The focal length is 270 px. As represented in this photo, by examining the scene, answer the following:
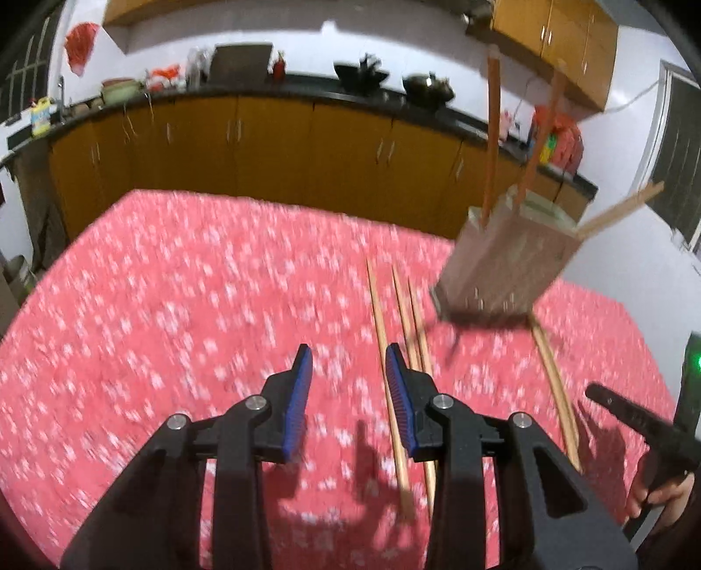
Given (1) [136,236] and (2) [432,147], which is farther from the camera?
(2) [432,147]

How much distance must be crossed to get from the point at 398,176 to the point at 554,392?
1.272m

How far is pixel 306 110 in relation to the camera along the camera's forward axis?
3.448 feet

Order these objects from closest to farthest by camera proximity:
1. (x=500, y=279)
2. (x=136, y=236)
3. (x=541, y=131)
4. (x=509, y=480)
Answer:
(x=509, y=480) → (x=541, y=131) → (x=500, y=279) → (x=136, y=236)

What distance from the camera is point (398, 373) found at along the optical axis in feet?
0.320

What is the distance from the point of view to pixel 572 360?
0.267m

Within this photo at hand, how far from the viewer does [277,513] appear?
11.6cm

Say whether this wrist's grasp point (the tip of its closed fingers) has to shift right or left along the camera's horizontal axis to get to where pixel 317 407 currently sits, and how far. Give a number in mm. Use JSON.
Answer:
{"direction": "left", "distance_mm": 23}

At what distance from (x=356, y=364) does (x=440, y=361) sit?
3.16 inches

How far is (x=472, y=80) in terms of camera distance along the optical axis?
1313 millimetres

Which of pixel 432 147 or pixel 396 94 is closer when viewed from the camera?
pixel 432 147

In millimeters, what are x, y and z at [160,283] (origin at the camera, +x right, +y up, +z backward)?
(-190, 3, -223)

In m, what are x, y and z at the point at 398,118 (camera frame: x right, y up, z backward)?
(0.229, 0.795, -1.085)

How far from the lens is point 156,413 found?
0.139 metres

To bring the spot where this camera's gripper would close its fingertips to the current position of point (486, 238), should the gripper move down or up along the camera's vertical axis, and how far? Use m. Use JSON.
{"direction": "up", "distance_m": 0.076}

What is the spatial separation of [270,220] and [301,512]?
0.322 meters

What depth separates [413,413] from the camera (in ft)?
0.251

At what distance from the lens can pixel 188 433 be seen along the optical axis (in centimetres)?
6.1

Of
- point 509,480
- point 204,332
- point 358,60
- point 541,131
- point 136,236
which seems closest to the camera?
point 509,480

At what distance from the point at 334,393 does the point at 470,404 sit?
0.119 m

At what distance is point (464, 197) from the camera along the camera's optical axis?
136.6 centimetres

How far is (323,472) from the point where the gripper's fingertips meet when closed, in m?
0.089

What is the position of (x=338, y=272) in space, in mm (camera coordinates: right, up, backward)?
(-12, 14, -293)

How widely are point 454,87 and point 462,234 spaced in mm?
1821

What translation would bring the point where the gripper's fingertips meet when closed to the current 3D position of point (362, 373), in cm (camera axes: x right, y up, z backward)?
(1.0, -3.5, -7.7)

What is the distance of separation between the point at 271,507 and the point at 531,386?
266 mm
